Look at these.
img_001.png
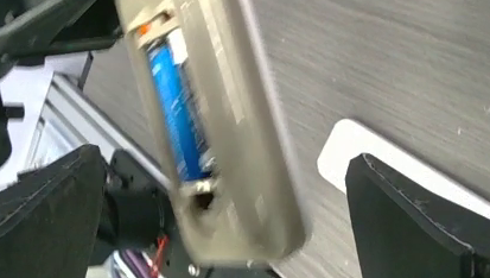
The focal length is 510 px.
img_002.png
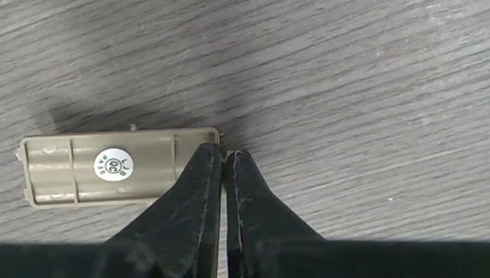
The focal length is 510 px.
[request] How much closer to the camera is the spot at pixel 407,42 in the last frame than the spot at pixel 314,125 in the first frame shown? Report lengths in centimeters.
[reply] 28.8 centimetres.
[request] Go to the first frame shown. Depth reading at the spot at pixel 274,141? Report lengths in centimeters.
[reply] Around 14.3 centimetres.
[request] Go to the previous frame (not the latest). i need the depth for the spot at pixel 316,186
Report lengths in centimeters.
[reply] Around 42.3 centimetres.
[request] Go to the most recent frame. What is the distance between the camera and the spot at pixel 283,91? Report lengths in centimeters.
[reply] Around 14.6 centimetres.
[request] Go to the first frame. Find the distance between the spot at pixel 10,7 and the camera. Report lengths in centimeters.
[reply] Around 17.9 centimetres.
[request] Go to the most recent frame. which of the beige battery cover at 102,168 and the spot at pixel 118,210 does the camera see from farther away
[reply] The spot at pixel 118,210.
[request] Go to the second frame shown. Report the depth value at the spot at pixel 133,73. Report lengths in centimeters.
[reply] Around 14.5 centimetres.
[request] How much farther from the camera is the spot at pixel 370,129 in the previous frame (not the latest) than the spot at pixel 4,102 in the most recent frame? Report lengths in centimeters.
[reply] 23.5 centimetres.
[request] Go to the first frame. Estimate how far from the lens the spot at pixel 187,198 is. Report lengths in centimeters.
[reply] Around 15.8 centimetres.
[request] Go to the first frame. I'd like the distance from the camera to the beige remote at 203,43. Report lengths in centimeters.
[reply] Around 14.1 centimetres.
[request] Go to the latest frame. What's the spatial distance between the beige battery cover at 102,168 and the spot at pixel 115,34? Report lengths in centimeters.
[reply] Around 3.7 centimetres.
